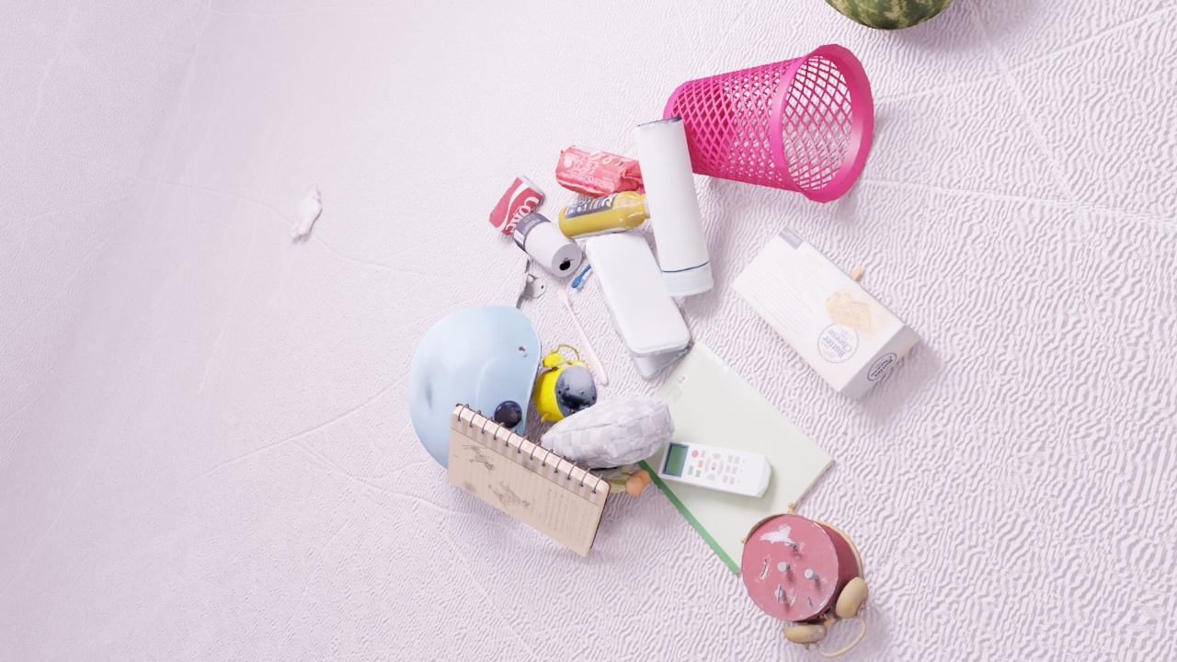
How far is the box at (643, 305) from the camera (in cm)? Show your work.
Edge pixels: (605, 234), (668, 365)
Real size ~ 20.7 cm
Size in the image = sqrt((668 - 605)**2 + (365 - 234)**2) = 145 px
Focal length ~ 840 px
Depth = focal length * real size / size in the image = 840 * 20.7 / 145 = 119.9 cm
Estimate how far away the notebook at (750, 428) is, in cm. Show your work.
Edge pixels: (658, 390), (793, 510)
Real size ~ 22.7 cm
Size in the image = sqrt((793 - 658)**2 + (510 - 390)**2) = 181 px
Depth = focal length * real size / size in the image = 840 * 22.7 / 181 = 105.3 cm
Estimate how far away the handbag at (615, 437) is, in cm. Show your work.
Edge pixels: (541, 445), (672, 418)
Real size ~ 17.1 cm
Size in the image = sqrt((672 - 541)**2 + (445 - 418)**2) = 134 px
Depth = focal length * real size / size in the image = 840 * 17.1 / 134 = 107.2 cm
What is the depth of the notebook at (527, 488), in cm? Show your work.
Edge pixels: (449, 438), (600, 521)
Real size ~ 22.3 cm
Size in the image = sqrt((600 - 449)**2 + (521 - 438)**2) = 172 px
Depth = focal length * real size / size in the image = 840 * 22.3 / 172 = 108.9 cm
